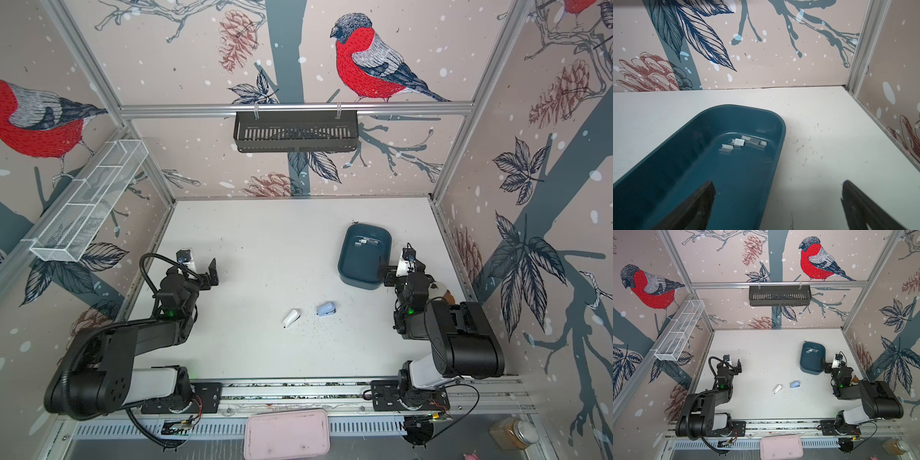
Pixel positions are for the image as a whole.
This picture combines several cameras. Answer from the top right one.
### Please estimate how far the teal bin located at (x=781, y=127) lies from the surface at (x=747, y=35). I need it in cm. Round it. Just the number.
34

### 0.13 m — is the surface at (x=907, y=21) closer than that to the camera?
no

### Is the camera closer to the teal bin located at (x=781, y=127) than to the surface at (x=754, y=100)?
yes

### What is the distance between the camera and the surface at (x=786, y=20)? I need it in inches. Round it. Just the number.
15

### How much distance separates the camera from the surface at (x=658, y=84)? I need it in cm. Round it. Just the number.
52

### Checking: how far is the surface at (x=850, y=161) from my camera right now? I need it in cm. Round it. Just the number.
22

